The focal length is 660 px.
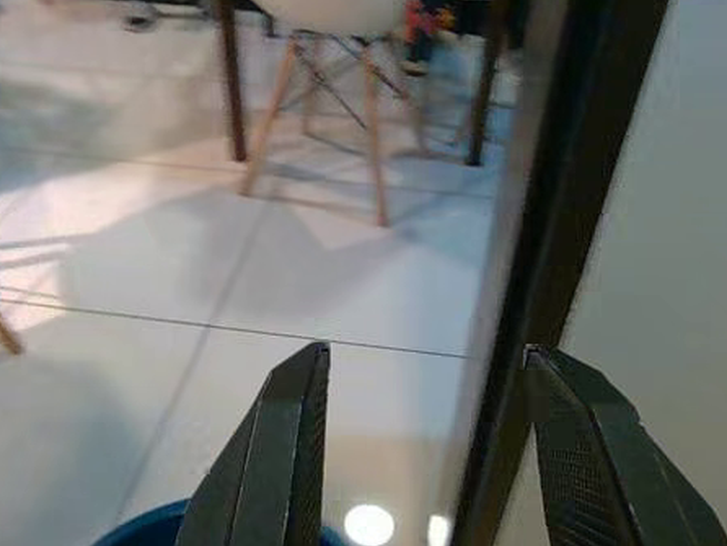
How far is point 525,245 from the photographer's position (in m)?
0.343

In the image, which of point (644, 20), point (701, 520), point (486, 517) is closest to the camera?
point (701, 520)

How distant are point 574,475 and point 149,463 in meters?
0.954

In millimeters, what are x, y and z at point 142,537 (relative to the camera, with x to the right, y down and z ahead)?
(-191, 229, 570)

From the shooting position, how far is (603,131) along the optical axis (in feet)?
0.916

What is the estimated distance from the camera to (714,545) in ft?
0.223

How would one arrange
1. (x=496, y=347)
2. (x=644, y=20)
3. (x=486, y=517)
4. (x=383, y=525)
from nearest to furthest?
(x=644, y=20) → (x=496, y=347) → (x=486, y=517) → (x=383, y=525)

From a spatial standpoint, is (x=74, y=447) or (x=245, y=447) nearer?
(x=245, y=447)

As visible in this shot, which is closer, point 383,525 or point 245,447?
point 245,447

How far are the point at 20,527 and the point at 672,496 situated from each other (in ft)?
3.240

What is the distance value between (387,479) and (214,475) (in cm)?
89.7

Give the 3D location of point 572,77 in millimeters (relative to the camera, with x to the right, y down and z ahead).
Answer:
(88, -82, 276)

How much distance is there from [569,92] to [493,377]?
19.2 cm

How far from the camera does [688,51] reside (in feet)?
0.821

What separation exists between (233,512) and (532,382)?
2.13 inches

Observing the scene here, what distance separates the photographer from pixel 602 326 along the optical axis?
0.350 metres

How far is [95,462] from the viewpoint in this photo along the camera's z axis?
37.02 inches

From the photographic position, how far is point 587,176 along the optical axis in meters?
0.295

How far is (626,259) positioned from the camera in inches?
12.57

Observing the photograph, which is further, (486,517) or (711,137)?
(486,517)

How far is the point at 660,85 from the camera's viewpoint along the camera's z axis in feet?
0.857

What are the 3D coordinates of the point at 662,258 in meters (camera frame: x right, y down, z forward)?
(0.143, -0.007, 0.315)

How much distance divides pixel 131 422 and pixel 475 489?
2.186 feet
